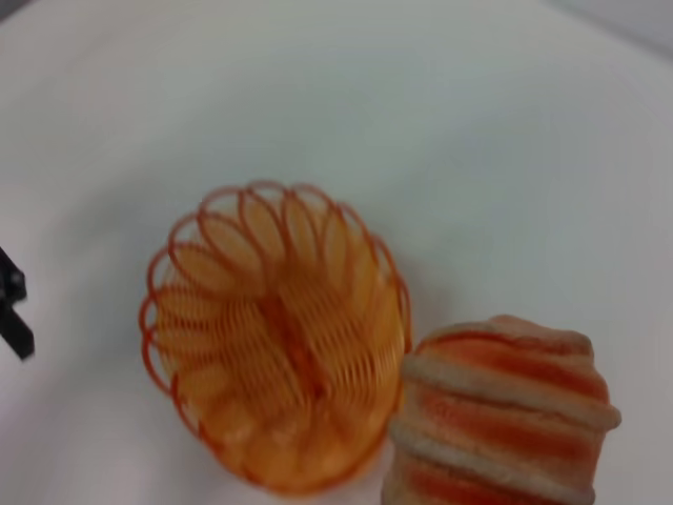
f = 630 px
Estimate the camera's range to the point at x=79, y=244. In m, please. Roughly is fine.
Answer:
about 0.47 m
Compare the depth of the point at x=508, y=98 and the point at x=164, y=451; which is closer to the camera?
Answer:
the point at x=164, y=451
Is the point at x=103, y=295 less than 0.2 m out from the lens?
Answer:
no
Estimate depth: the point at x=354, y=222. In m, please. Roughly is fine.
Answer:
about 0.41 m
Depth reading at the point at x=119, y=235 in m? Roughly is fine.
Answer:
about 0.47 m
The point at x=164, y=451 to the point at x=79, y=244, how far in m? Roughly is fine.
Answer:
about 0.19 m
